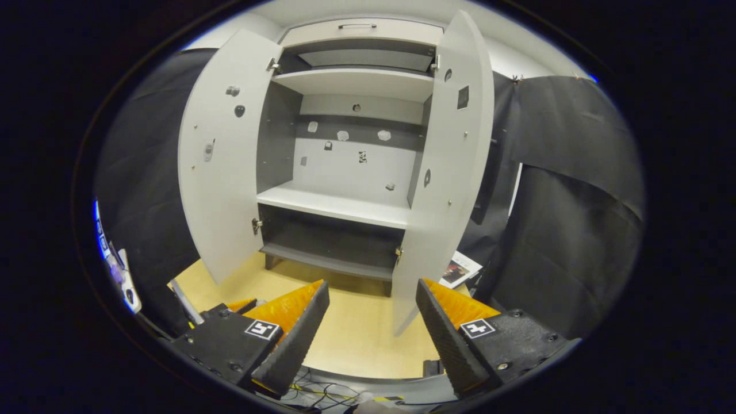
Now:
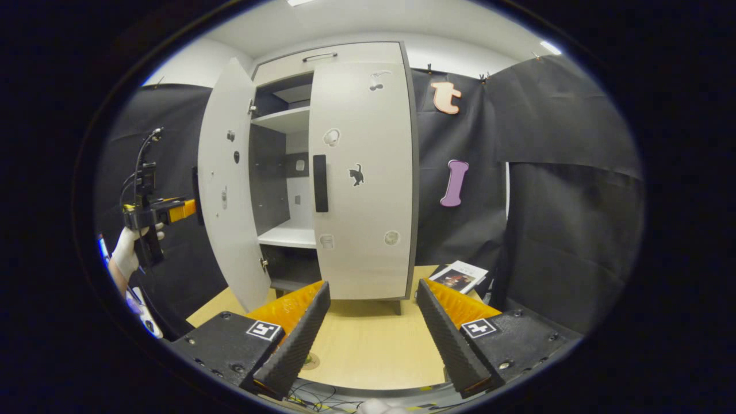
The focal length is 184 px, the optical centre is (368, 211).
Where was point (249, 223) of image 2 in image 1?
[249, 180]
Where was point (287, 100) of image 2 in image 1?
[311, 63]
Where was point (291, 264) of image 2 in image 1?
[285, 229]
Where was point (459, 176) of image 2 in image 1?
hidden
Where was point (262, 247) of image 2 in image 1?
[260, 207]
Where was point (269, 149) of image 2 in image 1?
[283, 107]
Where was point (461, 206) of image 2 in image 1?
hidden
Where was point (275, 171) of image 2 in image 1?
[286, 129]
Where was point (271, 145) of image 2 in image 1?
[286, 104]
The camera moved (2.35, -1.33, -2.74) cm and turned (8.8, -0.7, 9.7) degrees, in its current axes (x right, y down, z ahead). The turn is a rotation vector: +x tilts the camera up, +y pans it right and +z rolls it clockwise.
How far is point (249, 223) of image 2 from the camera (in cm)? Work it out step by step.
Match in image 1: (249, 180)
Lens distortion: too large to triangulate
Estimated depth ≈ 49.4 cm
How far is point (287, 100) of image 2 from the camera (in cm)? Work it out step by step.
Match in image 1: (311, 63)
Lens distortion: too large to triangulate
Estimated depth ≈ 60.0 cm
